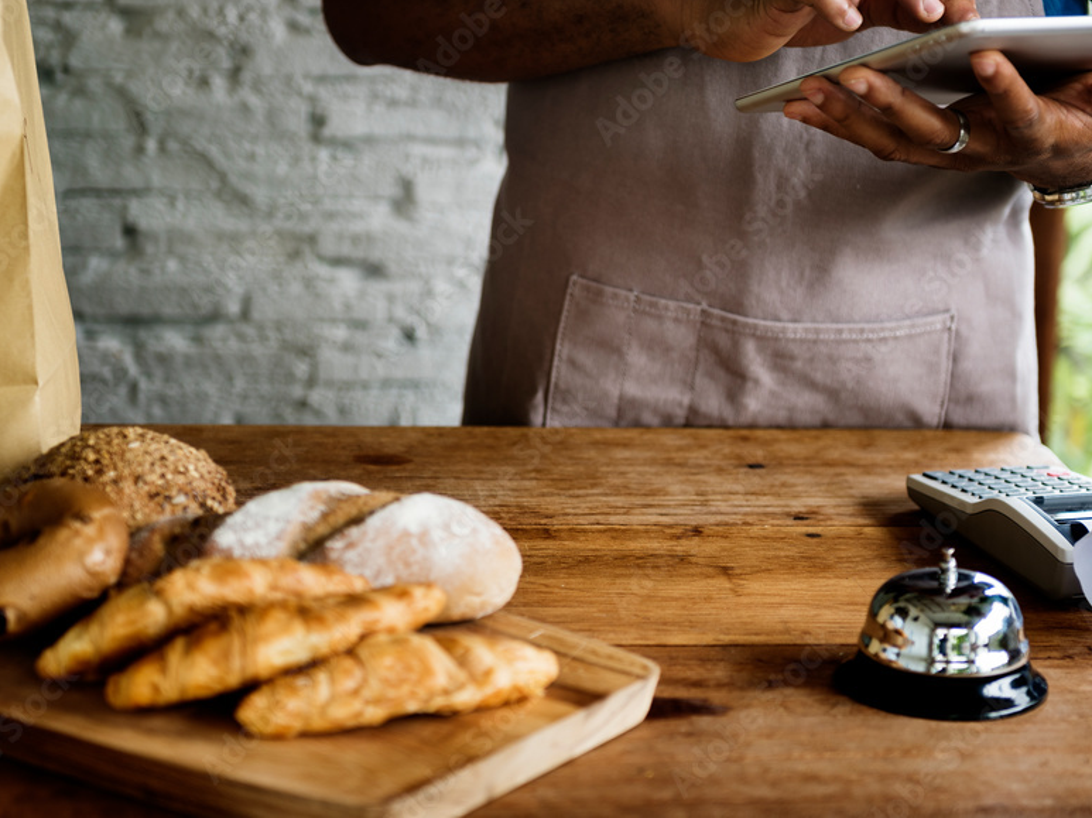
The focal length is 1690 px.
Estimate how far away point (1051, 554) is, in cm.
82.6
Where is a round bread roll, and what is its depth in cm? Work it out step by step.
Position in the image: (136, 473)
Opposite edges: (14, 471), (235, 493)
Apparent size = sqrt((235 - 14)^2 + (493 - 471)^2) = 222 px
Physical size: about 10.4 cm
Distance from the camera = focal length * physical size / apparent size = 1690 * 10.4 / 222 = 79.2 cm
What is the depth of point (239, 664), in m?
0.637
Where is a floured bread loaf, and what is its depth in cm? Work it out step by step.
Position in the image: (382, 540)
Opposite edges: (223, 520), (520, 565)
Apparent size = sqrt((520 - 223)^2 + (565 - 520)^2) = 300 px
Physical size: about 13.1 cm
Distance from the camera = focal length * physical size / apparent size = 1690 * 13.1 / 300 = 73.8 cm
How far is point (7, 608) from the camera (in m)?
0.691
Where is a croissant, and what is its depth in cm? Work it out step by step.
Position in the image: (184, 606)
Opposite edges: (37, 660), (362, 578)
Apparent size = sqrt((362 - 37)^2 + (660 - 578)^2) = 335 px
Physical size: about 13.2 cm
Distance from the camera = focal length * physical size / apparent size = 1690 * 13.2 / 335 = 66.6 cm
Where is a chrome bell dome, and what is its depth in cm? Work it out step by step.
Position in the image: (944, 647)
Opposite edges: (858, 642), (1029, 656)
Apparent size = sqrt((1029 - 858)^2 + (656 - 642)^2) = 172 px
Physical size: about 7.2 cm
Distance from the camera = focal length * physical size / apparent size = 1690 * 7.2 / 172 = 70.7 cm
